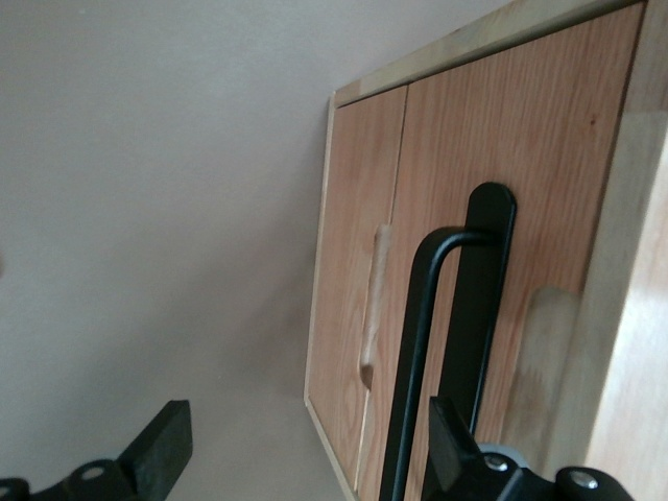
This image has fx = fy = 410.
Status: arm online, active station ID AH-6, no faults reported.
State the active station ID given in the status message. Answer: AH-6
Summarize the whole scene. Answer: A wooden cabinet with reddish-brown door panels and a paler frame fills the right side of the view, seen at a tilt. A black pull handle is mounted on its front, and a plain grey wall fills the left side. Two black gripper fingers reach in from the bottom edge.
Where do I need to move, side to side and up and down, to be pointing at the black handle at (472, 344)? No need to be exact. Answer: right: 7 cm, up: 1 cm
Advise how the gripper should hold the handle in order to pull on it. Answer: Close the jaws around the upright bar.
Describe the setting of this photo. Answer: A wooden cabinet stands in front of a plain, pale grey wall.
